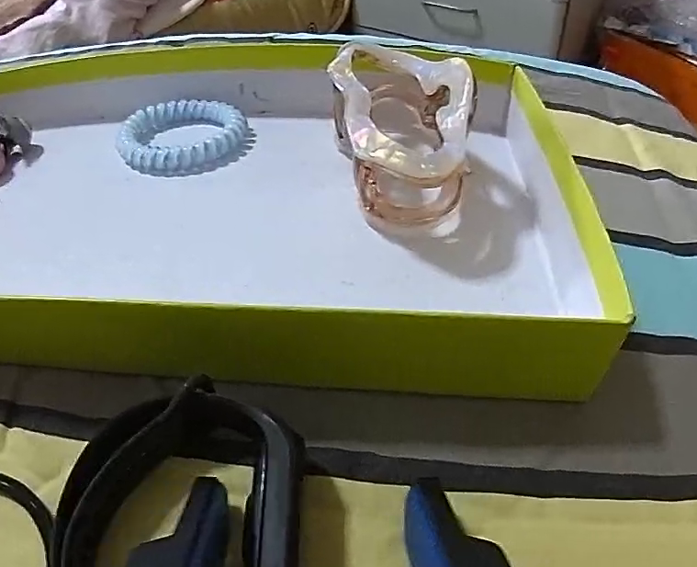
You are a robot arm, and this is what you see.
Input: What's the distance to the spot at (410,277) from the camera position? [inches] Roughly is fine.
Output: 7 in.
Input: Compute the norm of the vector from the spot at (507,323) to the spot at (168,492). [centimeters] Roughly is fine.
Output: 9 cm.
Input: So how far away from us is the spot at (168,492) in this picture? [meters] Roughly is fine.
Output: 0.12 m.
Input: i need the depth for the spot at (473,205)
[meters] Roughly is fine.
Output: 0.20 m.
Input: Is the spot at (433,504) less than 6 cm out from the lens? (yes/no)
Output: No.
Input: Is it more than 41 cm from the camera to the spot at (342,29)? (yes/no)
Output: Yes.
